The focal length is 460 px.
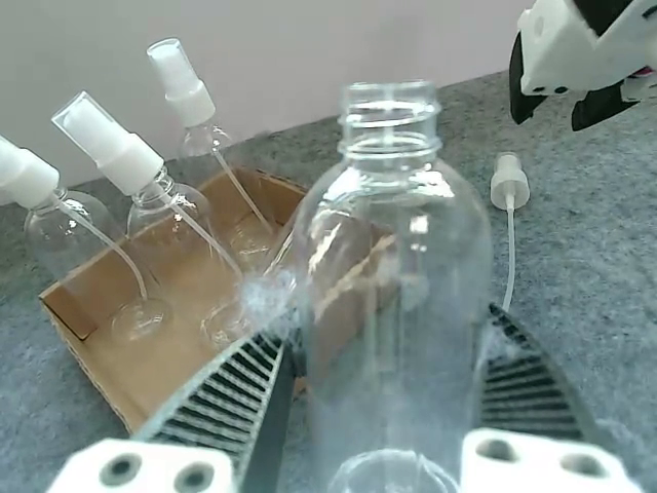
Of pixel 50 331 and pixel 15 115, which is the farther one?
pixel 15 115

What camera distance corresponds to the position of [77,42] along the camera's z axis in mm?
381

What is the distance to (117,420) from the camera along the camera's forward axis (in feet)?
0.807

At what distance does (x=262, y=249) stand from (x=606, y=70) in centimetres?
21.7

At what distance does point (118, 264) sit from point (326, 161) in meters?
0.188

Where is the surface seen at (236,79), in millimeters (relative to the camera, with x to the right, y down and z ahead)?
(-82, -149, 416)

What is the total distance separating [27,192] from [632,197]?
1.076 feet

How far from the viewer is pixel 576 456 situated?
7.3 cm

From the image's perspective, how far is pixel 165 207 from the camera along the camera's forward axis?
0.703 ft

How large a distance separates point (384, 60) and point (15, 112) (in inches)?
13.08

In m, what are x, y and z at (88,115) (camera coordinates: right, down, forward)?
(-0.094, -0.051, 0.183)

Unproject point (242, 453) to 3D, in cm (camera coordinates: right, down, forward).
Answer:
(-1.5, 3.7, 8.3)

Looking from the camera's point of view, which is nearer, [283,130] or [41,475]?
[41,475]

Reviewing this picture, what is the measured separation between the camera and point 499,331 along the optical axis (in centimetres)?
10.8

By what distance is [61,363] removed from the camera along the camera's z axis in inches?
11.26

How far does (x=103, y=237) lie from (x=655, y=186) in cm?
32.3

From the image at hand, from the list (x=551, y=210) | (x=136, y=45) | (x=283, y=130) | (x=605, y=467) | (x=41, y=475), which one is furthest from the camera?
(x=283, y=130)

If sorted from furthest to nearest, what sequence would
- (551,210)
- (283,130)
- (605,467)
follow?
1. (283,130)
2. (551,210)
3. (605,467)

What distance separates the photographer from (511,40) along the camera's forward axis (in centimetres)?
42.3

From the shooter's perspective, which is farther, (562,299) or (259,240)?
(259,240)

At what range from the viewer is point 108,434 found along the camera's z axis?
23.9 cm

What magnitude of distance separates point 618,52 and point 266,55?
0.290m

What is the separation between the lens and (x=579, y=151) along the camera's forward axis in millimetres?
324
